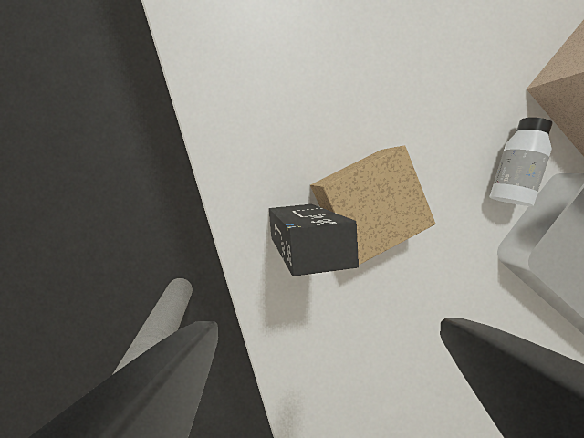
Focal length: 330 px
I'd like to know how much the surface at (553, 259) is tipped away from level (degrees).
0°

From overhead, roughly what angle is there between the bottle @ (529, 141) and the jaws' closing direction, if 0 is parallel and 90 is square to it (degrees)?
75°

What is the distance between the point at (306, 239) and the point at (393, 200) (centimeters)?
13 cm

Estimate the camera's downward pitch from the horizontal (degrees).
78°

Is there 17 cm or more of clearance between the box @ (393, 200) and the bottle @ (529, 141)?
no

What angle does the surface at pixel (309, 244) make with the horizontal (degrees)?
0°

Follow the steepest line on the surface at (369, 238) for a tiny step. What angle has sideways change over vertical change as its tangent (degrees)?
90°

